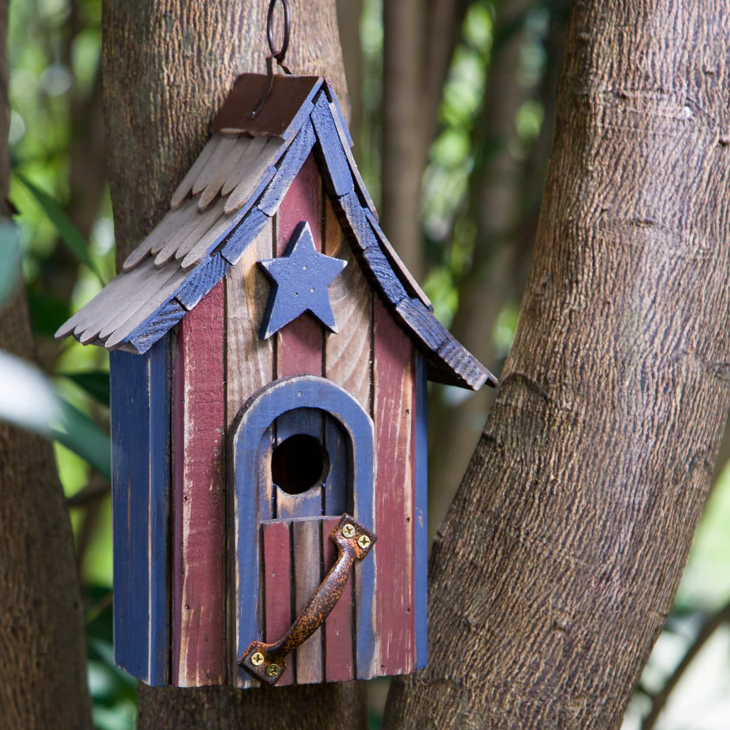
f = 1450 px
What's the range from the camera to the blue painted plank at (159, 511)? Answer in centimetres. Depth: 61.9 cm.
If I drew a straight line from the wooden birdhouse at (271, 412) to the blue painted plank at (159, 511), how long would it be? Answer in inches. The distance is about 2.5 in.
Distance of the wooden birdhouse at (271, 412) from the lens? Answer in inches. It's roughly 24.3 in from the lens.
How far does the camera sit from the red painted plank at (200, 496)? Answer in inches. It's roughly 24.2 in from the lens.
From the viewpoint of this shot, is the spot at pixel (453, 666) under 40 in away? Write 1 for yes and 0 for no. 1
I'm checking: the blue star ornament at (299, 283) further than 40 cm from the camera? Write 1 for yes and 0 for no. 1
